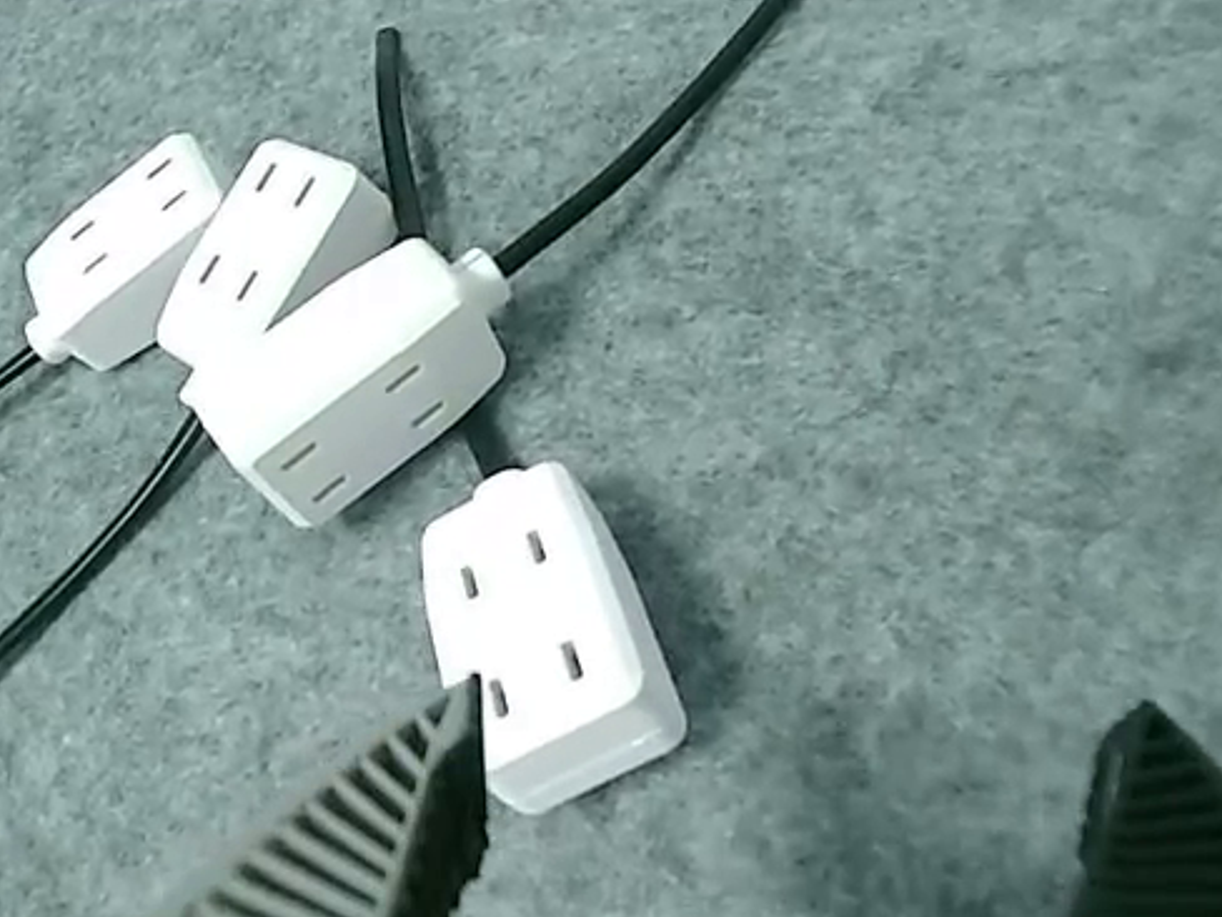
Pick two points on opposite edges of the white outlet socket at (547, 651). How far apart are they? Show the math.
True size: about 4.6 cm
Edge pixels: (476, 492), (606, 780)
Apparent size = sqrt((606 - 476)^2 + (780 - 492)^2) = 316 px
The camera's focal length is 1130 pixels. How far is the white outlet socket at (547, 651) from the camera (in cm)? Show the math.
Depth = focal length * true size / apparent size = 1130 * 4.6 / 316 = 16.4 cm
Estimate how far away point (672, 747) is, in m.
0.156
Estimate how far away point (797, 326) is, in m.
0.184
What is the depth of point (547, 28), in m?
0.240
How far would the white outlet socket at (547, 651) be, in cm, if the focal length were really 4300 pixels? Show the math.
Depth = focal length * true size / apparent size = 4300 * 4.6 / 316 = 62.6 cm
